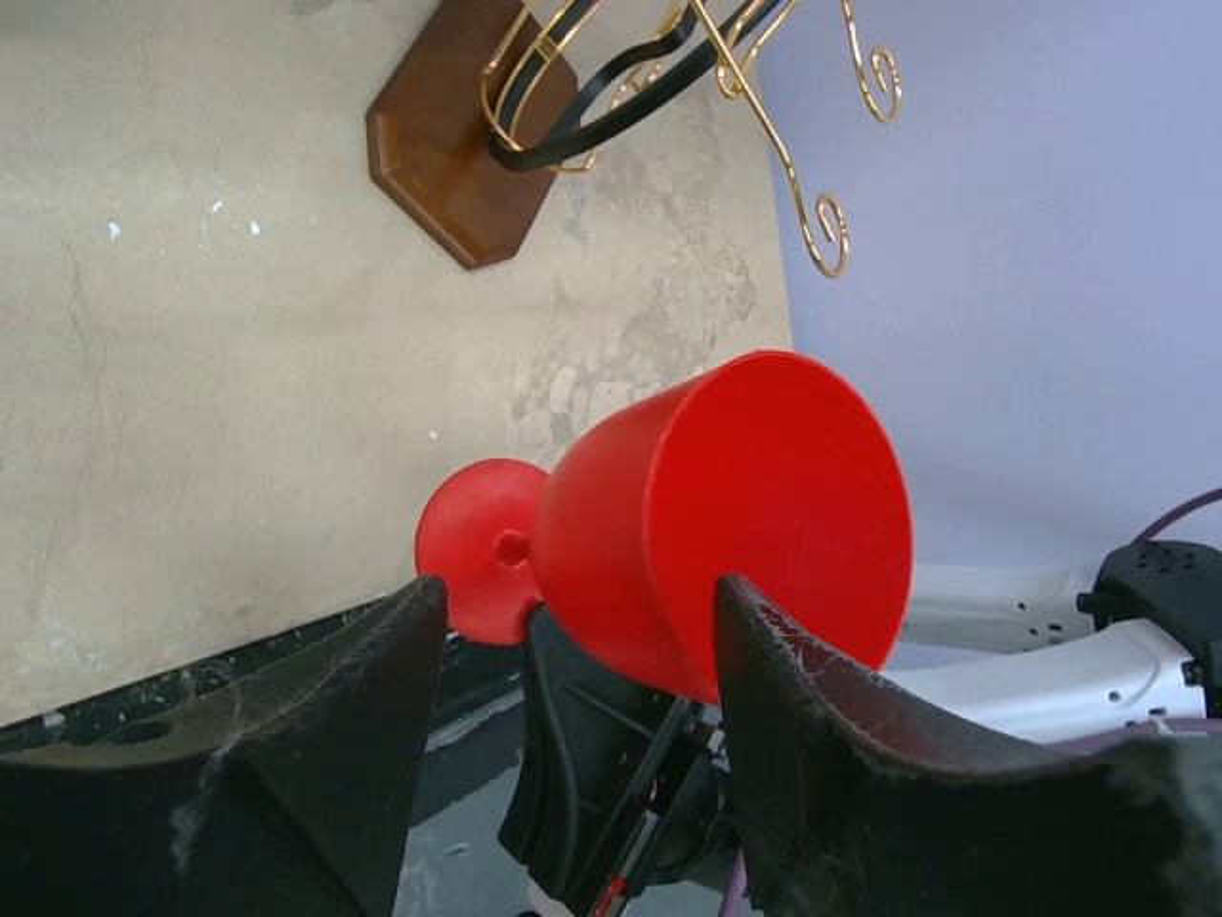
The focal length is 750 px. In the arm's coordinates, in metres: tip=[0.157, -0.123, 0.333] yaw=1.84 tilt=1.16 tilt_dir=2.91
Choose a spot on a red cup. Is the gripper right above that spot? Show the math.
Red cup: at (757, 469)
Spot straight below the gripper: (107, 557)
Gap right in the picture: about 0.075 m
Gap up in the picture: about 0.030 m
Picture right, in the arm's axes = (cos(yaw), sin(yaw)) = (cos(1.84), sin(1.84)) = (-0.266, 0.964)
Picture up, in the arm's axes = (-sin(yaw), cos(yaw)) = (-0.964, -0.266)
Move = gap right * picture right + gap up * picture up = 0.075 * (-0.266, 0.964) + 0.030 * (-0.964, -0.266) = (-0.049, 0.064) m
New position = tip + move = (0.157, -0.123) + (-0.049, 0.064) = (0.108, -0.059) m
Distance to move = sqrt((-0.049)^2 + 0.064^2) = 0.081 m
Lined up (within 0.02 m)? 0.081 >= 0.02, so no
